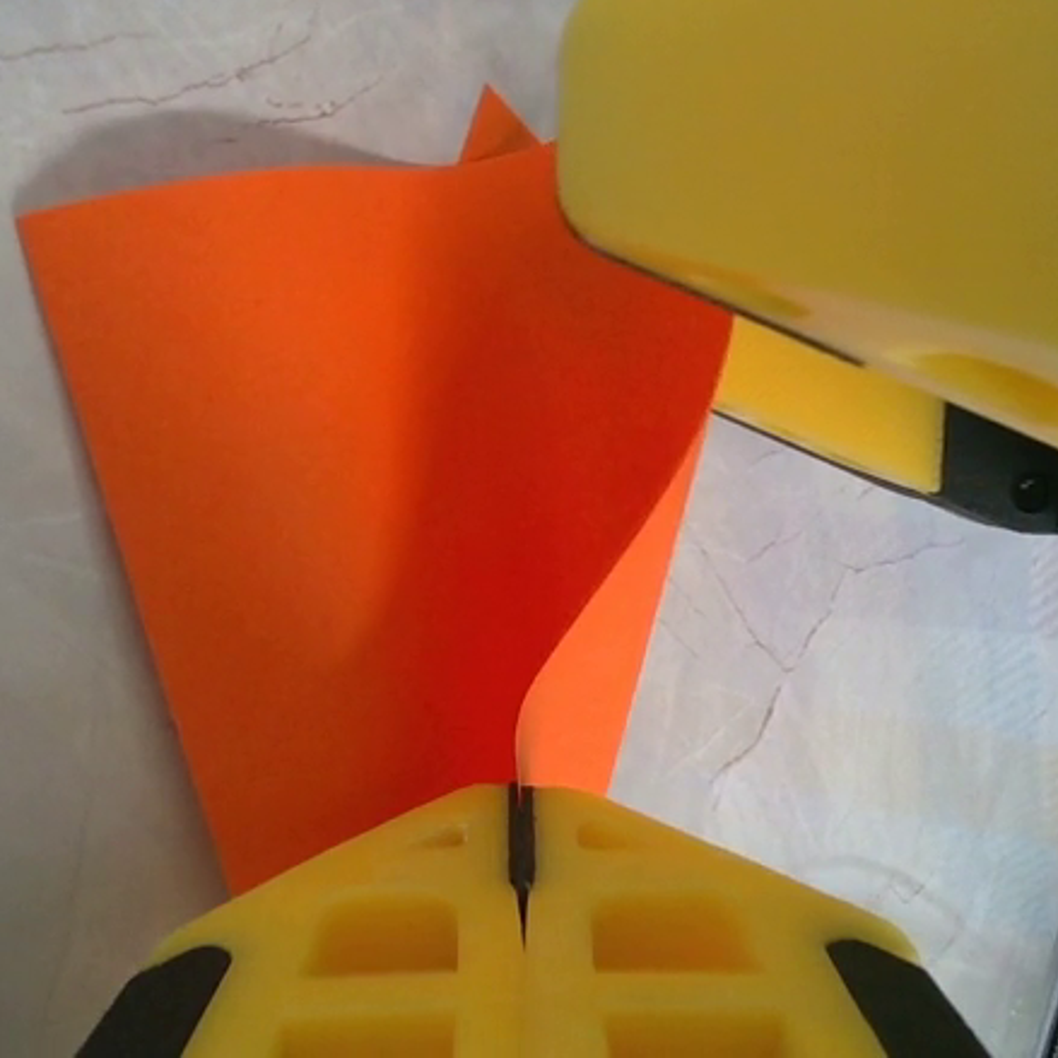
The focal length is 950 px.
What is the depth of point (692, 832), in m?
0.159
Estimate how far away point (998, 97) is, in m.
0.039
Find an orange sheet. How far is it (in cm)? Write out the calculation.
Position in the image: (394, 425)
Opposite edges: (124, 555), (712, 391)
Size in pixels = sqrt((712 - 124)^2 + (555 - 391)^2) = 610 px
Physical size ≈ 6.4 cm
Depth = focal length * physical size / size in pixels = 950 * 6.4 / 610 = 10.0 cm
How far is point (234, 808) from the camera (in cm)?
9.0
